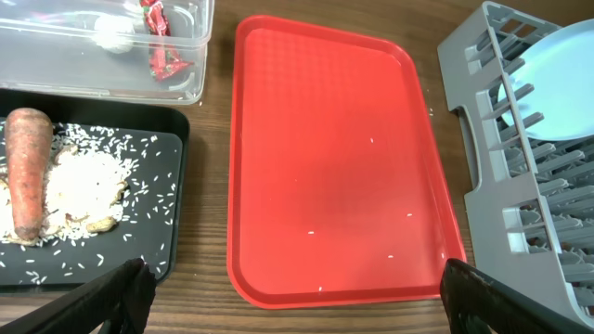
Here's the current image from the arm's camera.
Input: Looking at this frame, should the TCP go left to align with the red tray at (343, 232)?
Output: no
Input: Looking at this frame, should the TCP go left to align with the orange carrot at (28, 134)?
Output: yes
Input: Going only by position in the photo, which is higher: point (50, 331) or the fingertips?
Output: the fingertips
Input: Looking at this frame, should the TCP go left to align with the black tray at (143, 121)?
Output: yes
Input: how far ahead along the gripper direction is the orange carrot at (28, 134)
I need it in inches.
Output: about 7.8 inches
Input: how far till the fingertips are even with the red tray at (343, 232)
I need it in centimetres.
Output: about 22.3 centimetres
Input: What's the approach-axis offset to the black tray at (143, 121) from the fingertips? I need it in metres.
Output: about 0.253 metres
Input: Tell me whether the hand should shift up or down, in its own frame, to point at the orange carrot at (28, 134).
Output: down
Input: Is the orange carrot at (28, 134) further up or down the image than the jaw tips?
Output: up
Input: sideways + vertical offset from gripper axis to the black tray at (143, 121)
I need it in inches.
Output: left by 6.8 inches / down by 1.1 inches
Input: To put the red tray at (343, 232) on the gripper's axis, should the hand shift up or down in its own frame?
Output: down
